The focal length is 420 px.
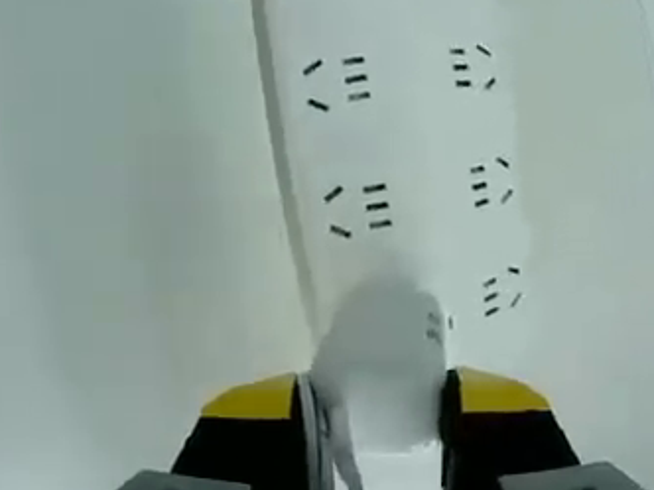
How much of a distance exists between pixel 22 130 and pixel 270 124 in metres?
0.123

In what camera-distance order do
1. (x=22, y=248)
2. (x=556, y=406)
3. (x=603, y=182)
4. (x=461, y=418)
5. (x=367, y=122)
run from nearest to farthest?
1. (x=461, y=418)
2. (x=367, y=122)
3. (x=22, y=248)
4. (x=603, y=182)
5. (x=556, y=406)

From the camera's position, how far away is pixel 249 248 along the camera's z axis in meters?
0.179

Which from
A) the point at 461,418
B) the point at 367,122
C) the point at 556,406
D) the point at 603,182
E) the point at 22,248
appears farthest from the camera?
the point at 556,406

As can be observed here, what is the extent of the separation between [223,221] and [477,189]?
0.344ft

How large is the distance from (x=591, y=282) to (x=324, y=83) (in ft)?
0.589

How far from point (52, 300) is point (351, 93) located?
16.9 cm

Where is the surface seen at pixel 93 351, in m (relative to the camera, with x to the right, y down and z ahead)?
(-0.116, 0.055, 0.179)

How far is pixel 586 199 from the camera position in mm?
187

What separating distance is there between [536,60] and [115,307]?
0.767 ft

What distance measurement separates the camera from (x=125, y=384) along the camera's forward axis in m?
0.185

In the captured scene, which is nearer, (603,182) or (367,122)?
(367,122)

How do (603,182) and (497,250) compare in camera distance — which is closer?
(497,250)

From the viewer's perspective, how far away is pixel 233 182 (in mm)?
172

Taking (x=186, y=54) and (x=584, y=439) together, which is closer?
(x=186, y=54)

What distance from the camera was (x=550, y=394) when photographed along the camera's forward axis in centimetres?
21.3

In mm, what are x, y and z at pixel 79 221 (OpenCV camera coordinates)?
(-113, -7, 167)

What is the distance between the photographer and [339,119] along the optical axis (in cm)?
14.0

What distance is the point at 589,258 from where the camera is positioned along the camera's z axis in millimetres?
195

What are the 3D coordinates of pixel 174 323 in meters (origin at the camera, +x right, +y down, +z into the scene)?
(-0.071, 0.037, 0.182)

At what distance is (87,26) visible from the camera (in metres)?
0.149

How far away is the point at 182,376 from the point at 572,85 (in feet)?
0.796

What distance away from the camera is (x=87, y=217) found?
0.547 feet
